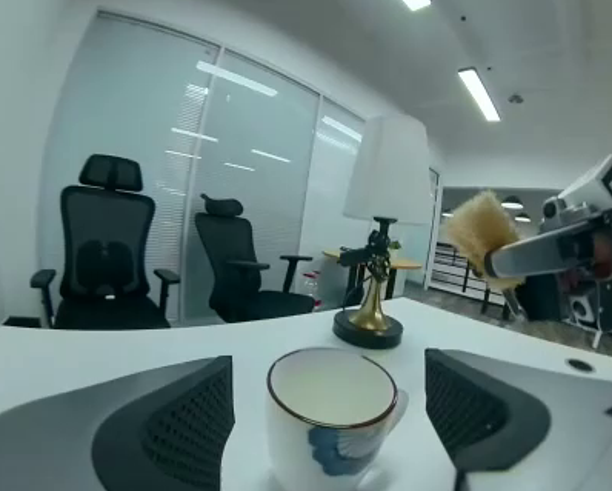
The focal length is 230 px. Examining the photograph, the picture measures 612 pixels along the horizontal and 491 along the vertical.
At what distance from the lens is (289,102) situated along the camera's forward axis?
2058 millimetres

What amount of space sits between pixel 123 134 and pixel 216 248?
110.8 centimetres

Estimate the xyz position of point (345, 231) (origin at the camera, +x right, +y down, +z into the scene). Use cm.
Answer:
(46.0, -16.4, 269.4)

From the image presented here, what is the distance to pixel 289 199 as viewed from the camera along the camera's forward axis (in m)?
2.21

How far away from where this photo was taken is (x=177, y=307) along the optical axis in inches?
69.78

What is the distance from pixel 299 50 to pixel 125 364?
283.3cm

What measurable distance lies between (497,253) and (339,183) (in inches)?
98.78

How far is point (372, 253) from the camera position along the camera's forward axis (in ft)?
1.30

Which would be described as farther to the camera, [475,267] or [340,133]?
[340,133]

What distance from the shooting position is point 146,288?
4.008 ft

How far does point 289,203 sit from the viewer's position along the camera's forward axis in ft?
7.28

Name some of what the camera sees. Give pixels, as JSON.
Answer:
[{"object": "glass partition", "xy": [188, 190]}]

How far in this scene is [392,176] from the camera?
327 millimetres

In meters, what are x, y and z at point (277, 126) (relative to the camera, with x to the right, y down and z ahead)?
(-0.278, -1.103, 2.028)

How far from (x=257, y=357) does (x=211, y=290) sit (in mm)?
1761

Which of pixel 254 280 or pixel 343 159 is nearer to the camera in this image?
pixel 254 280

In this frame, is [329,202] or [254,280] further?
[329,202]

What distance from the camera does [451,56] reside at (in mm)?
2253
